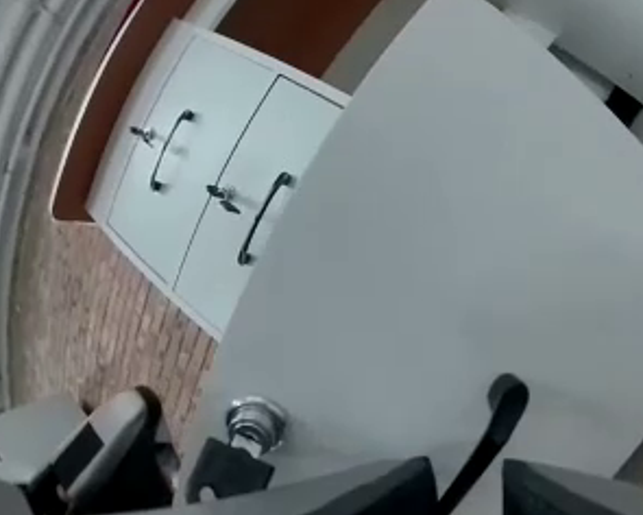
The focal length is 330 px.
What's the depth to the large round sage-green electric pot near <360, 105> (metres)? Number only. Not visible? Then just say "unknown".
unknown

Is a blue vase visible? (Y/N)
N.

Check whether the camera can see a round metal lock. (Y/N)
Y.

